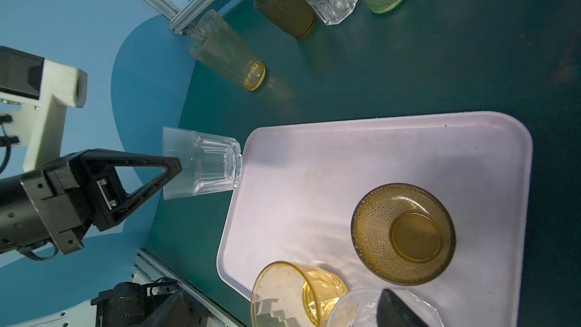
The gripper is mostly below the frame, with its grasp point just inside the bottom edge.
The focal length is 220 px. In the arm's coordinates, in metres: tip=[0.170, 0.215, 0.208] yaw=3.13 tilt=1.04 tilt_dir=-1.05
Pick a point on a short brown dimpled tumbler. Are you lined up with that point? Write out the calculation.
Short brown dimpled tumbler: at (288, 11)
Spot straight below the gripper: (366, 287)
Offset right in the image: about -0.076 m
Offset up in the image: about 0.393 m
Image right, in the arm's axes = (cos(yaw), sin(yaw)) = (cos(3.13), sin(3.13)) = (-1.000, 0.012)
Image up, in the arm's axes = (-sin(yaw), cos(yaw)) = (-0.012, -1.000)
Move = offset right * image right + offset up * image up = -0.076 * (-1.000, 0.012) + 0.393 * (-0.012, -1.000) = (0.071, -0.394) m
New position = tip + move = (0.170, 0.215) + (0.071, -0.394) = (0.241, -0.179) m
Distance to move = sqrt(0.071^2 + (-0.394)^2) = 0.400 m
Lined up (within 0.02 m)? 0.400 >= 0.02, so no
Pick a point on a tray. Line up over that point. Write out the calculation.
Tray: at (312, 167)
Spot straight below the gripper: (366, 287)
Offset right in the image: about -0.089 m
Offset up in the image: about 0.150 m
Image right, in the arm's axes = (cos(yaw), sin(yaw)) = (cos(3.13), sin(3.13)) = (-1.000, 0.012)
Image up, in the arm's axes = (-sin(yaw), cos(yaw)) = (-0.012, -1.000)
Move = offset right * image right + offset up * image up = -0.089 * (-1.000, 0.012) + 0.150 * (-0.012, -1.000) = (0.087, -0.151) m
New position = tip + move = (0.170, 0.215) + (0.087, -0.151) = (0.257, 0.064) m
Distance to move = sqrt(0.087^2 + (-0.151)^2) = 0.174 m
Lined up already (within 0.02 m)? 0.174 >= 0.02, so no
